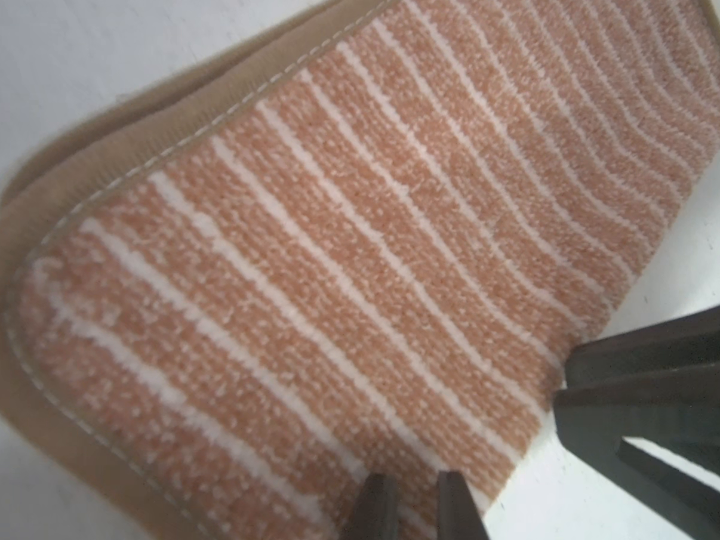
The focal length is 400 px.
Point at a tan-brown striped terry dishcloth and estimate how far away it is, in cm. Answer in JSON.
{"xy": [296, 274], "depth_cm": 9.5}
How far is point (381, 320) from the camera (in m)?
0.102
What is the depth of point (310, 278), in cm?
9.7
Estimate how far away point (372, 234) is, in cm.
10.4
